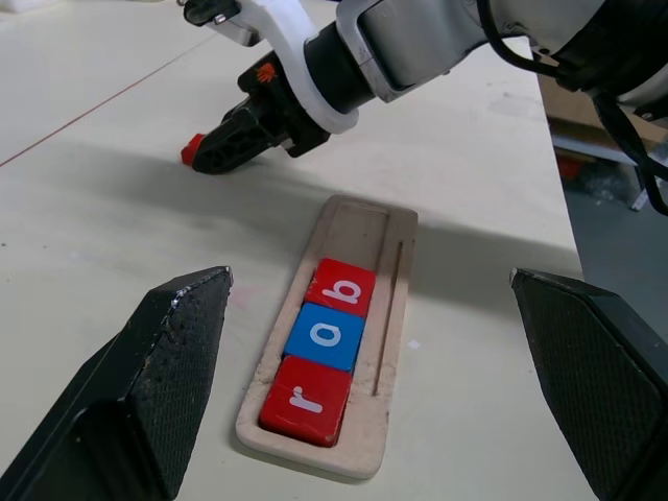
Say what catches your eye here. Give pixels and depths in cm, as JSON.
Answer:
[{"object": "wooden tray", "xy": [360, 224], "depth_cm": 26.4}]

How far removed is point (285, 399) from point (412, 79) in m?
0.18

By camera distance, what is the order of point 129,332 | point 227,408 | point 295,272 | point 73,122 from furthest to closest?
point 73,122 → point 295,272 → point 227,408 → point 129,332

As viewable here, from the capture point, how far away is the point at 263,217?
0.867ft

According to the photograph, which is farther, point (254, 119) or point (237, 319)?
point (254, 119)

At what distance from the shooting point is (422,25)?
0.20 metres

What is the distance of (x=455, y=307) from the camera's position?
0.23 m

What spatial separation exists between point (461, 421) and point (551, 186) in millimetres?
232

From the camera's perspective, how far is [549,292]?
85 millimetres

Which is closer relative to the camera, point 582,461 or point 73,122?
point 582,461

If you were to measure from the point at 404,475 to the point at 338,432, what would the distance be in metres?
0.03

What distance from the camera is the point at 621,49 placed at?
0.19 metres

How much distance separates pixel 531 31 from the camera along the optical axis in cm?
19.7

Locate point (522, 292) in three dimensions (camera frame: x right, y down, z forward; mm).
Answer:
(45, 10, 98)

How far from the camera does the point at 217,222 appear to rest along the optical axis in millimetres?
256

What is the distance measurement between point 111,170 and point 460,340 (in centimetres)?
25.2

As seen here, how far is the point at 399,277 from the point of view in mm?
233

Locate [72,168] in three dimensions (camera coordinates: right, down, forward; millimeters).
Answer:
(-180, -58, 280)
